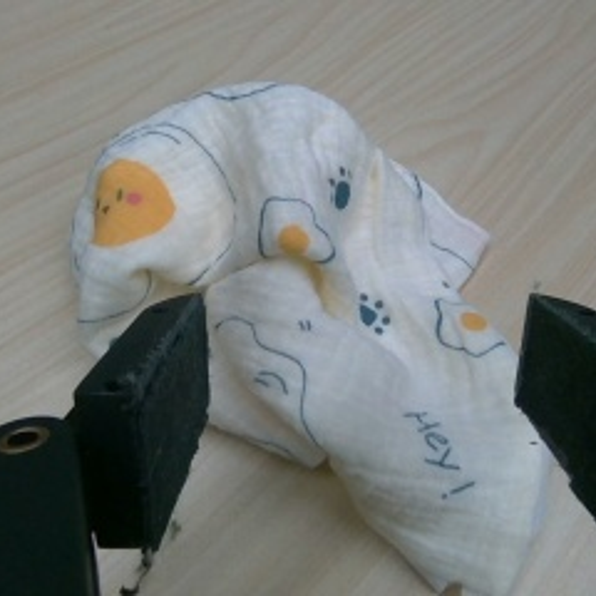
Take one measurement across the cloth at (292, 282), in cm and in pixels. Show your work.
True size ≈ 17.3 cm
Edges: (105, 152), (544, 456)
Size in the image = √((544 - 105)² + (456 - 152)²) = 534 px
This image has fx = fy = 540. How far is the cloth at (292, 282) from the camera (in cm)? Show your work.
Depth = focal length · true size / size in the image = 540 · 17.3 / 534 = 17.5 cm
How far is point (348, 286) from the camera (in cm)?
17.1
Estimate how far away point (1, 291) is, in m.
0.201
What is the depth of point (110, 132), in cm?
25.1
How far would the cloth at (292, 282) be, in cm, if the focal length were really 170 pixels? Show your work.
Depth = focal length · true size / size in the image = 170 · 17.3 / 534 = 5.5 cm
